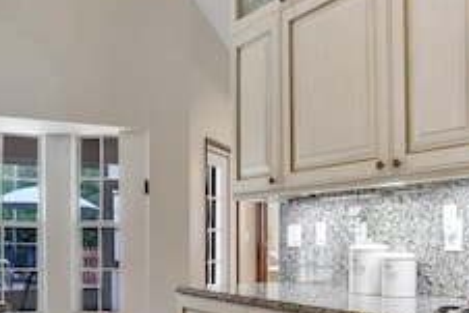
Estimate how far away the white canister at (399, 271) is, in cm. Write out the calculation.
Endpoints: (399, 251), (399, 298)
Actual span ≈ 17.7 cm
Apparent span = 298 - 251 = 47 px
Focal length ≈ 670 px
Distance from the camera = focal length × actual span / apparent span = 670 × 17.7 / 47 = 252.3 cm
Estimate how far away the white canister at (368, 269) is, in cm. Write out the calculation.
Endpoints: (368, 242), (368, 296)
Actual span ≈ 21.0 cm
Apparent span = 296 - 242 = 54 px
Distance from the camera = focal length × actual span / apparent span = 670 × 21.0 / 54 = 260.6 cm
